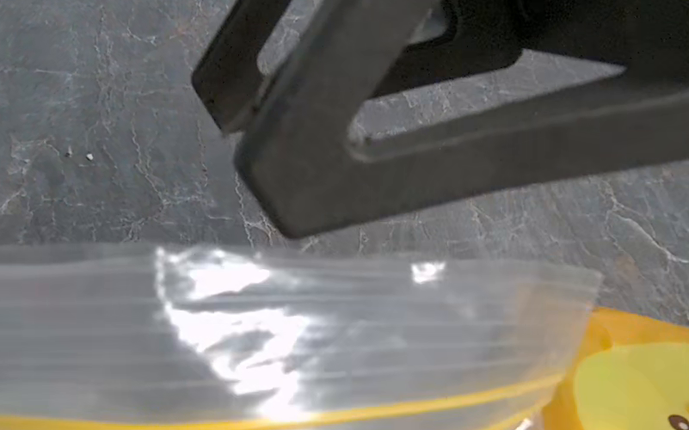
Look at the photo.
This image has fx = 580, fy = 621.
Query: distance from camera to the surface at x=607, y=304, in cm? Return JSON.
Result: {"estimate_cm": 28.8}
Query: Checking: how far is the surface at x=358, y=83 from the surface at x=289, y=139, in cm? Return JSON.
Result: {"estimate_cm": 1.1}
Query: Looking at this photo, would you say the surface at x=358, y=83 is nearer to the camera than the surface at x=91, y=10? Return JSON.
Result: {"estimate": true}
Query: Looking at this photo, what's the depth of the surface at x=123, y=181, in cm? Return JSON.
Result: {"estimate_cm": 30.0}
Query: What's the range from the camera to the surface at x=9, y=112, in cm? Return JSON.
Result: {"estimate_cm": 32.4}
